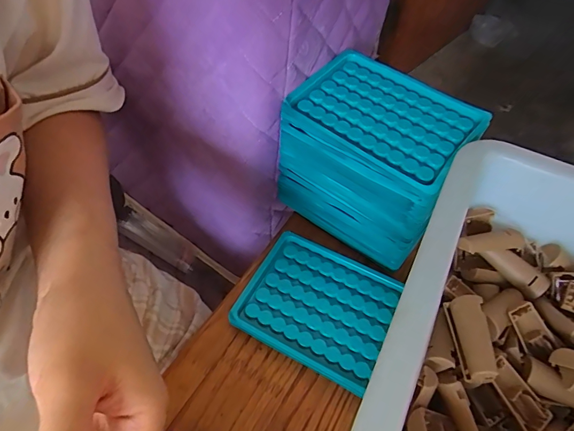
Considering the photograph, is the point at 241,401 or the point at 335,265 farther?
the point at 335,265

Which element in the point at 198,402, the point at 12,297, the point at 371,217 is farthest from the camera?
the point at 371,217

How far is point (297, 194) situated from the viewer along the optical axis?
1.176ft

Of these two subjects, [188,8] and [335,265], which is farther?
[335,265]

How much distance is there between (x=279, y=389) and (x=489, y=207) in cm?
20.1

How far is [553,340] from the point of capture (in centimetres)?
25.5

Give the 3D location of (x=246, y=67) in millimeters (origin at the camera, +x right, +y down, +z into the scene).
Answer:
(-29, -106, 282)

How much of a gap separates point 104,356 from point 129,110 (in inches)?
10.61

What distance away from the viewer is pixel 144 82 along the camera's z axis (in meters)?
0.345

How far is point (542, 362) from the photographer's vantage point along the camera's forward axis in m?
0.250

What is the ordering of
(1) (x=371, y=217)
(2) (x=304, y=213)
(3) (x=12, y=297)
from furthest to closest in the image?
(2) (x=304, y=213) → (1) (x=371, y=217) → (3) (x=12, y=297)

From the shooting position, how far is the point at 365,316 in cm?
30.8

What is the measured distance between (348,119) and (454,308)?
0.151 m

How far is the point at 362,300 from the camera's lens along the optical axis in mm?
315

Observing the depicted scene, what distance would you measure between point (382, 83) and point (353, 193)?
0.305ft

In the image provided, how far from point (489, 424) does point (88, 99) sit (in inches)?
13.73

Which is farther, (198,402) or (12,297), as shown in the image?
(198,402)

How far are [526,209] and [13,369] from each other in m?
0.352

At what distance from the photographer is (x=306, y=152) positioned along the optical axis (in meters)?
0.314

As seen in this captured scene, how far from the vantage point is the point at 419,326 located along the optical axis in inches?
7.66

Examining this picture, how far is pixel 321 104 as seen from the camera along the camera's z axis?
0.305 m

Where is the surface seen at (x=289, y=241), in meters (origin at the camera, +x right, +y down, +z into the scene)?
(0.002, 0.023, 0.348)

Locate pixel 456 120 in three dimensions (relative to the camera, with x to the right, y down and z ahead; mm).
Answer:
(126, -70, 293)
